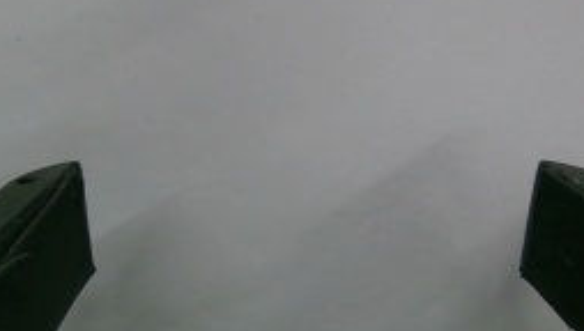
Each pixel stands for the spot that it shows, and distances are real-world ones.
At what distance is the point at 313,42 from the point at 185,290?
3.03 inches

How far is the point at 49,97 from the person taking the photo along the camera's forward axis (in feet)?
0.43

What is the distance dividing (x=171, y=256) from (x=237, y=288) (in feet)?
0.06

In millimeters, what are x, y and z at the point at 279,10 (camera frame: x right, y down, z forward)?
(-4, -46, 146)

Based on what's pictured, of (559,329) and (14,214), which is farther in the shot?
(559,329)

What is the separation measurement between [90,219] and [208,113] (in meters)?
0.04

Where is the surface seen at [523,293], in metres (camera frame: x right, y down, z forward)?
(0.056, 0.031, 0.126)

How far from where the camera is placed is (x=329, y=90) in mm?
139

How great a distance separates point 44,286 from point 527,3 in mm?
152

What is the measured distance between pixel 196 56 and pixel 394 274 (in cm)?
7.9

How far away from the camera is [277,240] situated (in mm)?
124

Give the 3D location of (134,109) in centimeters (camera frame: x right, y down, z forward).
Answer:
(-4.3, -1.5, 13.2)

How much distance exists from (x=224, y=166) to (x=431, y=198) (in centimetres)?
5.4

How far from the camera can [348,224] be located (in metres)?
0.13

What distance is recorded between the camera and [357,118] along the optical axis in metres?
0.14

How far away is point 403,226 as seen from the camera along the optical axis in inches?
5.06

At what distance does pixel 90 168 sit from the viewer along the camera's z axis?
4.94 inches

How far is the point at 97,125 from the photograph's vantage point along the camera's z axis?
13.0 centimetres

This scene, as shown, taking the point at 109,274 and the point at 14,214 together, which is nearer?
the point at 14,214

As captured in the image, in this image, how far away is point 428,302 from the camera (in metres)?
0.12

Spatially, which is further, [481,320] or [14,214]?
[481,320]
